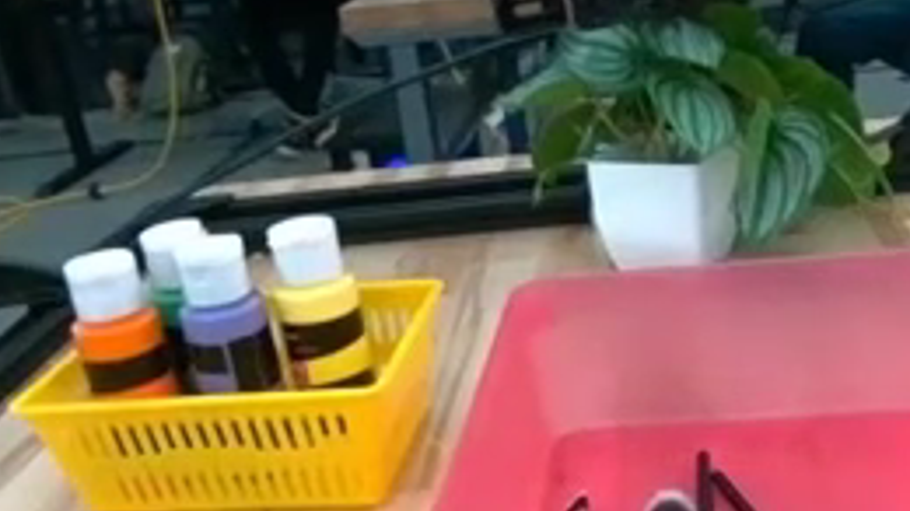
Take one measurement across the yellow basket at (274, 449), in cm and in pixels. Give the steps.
True size ≈ 15.5 cm
Opposite edges: (62, 467), (433, 380)
Size in pixels = √((433 − 62)² + (467 − 380)²) = 381 px
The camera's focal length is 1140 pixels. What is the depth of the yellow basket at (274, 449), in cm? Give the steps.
Distance = focal length × true size ÷ size in pixels = 1140 × 15.5 ÷ 381 = 46.4 cm
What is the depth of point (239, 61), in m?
4.775
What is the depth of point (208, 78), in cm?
480.1
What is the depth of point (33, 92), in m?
4.889
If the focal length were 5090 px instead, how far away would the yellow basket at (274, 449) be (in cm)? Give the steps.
Distance = focal length × true size ÷ size in pixels = 5090 × 15.5 ÷ 381 = 207.1 cm
